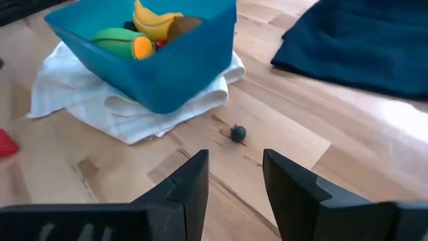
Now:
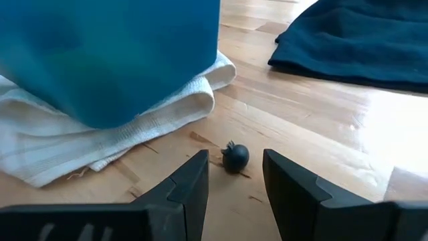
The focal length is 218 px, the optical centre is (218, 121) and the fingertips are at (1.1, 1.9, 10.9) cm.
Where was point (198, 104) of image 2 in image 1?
[218, 96]
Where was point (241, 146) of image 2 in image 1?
[242, 127]
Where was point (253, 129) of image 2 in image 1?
[252, 115]
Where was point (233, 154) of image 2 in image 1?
[236, 132]
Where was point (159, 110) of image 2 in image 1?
[193, 100]
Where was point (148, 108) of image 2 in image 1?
[187, 100]
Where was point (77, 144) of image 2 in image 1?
[147, 121]
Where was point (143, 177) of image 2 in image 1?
[184, 142]
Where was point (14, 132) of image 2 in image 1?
[112, 113]
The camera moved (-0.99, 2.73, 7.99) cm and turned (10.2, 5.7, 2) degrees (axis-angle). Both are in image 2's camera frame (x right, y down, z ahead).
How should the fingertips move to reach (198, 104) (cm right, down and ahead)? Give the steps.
In image 1: (218, 96)
Lens distortion: small
Corrected for the turn = (218, 96) rotated by (-10.2, -5.7, -2) degrees = (196, 135)
Disparity in y = 135 - 104 = 31 px
Pixels from centre = 135 - 121 = 14 px
Depth = (focal length * move down - pixels from centre * move ahead) / disparity = (218 * 2.73 - 14 * 7.99) / 31 = (595.14 - 111.86) / 31 = 483.28 / 31 = 15.6 cm
Right of the camera = (x - centre x) * depth / focal length = (198 - 218) * 15.6 / 218 = -1.4 cm
Down from the camera = (y - centre y) * depth / focal length = (104 - 121) * 15.6 / 218 = -1.2 cm
Offset = (right, down, depth) - fingertips = (-1.4, -1.2, 15.6) - (1.1, 1.9, 10.9) = (-2.5, -3.1, 4.7) cm
If I closed now, would that point be between the fingertips? no
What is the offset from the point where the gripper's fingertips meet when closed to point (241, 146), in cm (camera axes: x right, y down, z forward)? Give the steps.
In image 1: (242, 127)
Lens distortion: small
Corrected for the turn = (242, 127) rotated by (-10.2, -5.7, -2) degrees = (221, 166)
Disparity in x = 221 - 241 = -20 px
Pixels from centre = 221 - 218 = 3 px
Depth = (focal length * move right - pixels from centre * move ahead) / disparity = (218 * (-0.99) - 3 * 7.99) / (-20) = (-215.82 - 23.97) / (-20) = -239.79 / (-20) = 12.0 cm
Right of the camera = (x - centre x) * depth / focal length = (241 - 218) * 12.0 / 218 = 1.3 cm
Down from the camera = (y - centre y) * depth / focal length = (146 - 121) * 12.0 / 218 = 1.4 cm
Offset = (right, down, depth) - fingertips = (1.3, 1.4, 12.0) - (1.1, 1.9, 10.9) = (0.2, -0.5, 1.1) cm
If I closed now, would that point be between the fingertips? maybe
